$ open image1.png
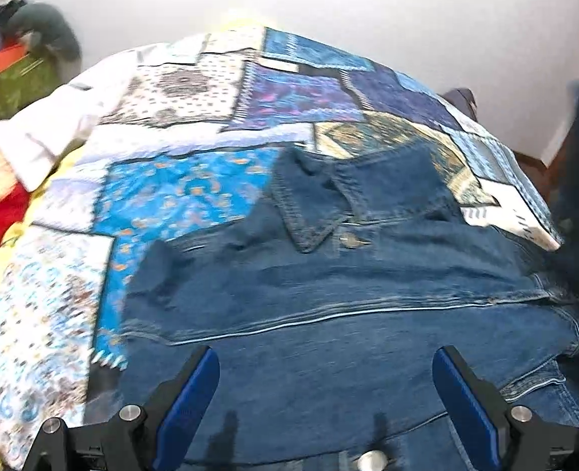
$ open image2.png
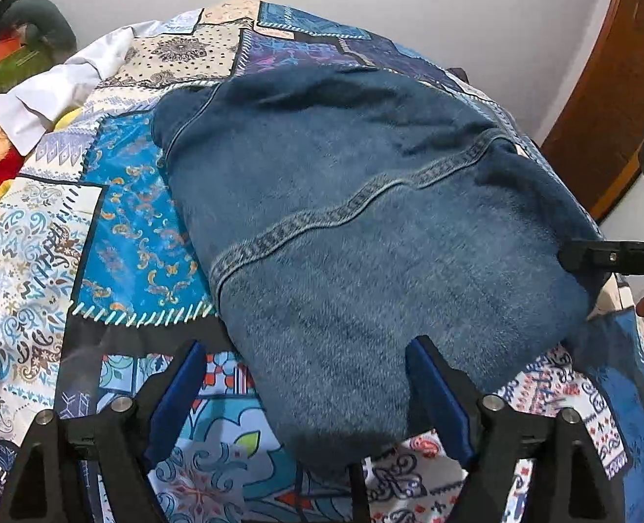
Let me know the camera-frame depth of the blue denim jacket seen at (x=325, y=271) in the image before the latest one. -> 27.4cm
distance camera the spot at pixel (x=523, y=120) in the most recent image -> 163.4cm
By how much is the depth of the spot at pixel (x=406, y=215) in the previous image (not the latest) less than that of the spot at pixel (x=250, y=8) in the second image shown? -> 17.3cm
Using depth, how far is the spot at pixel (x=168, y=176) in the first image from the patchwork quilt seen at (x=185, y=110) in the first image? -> 19.1cm
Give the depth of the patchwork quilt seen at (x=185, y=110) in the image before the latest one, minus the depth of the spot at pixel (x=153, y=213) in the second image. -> 22.4cm
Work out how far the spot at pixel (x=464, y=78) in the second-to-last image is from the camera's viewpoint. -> 135.0cm
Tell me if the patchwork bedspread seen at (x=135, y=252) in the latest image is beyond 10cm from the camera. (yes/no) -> yes
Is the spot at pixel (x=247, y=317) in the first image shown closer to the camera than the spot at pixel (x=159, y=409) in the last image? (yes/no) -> no
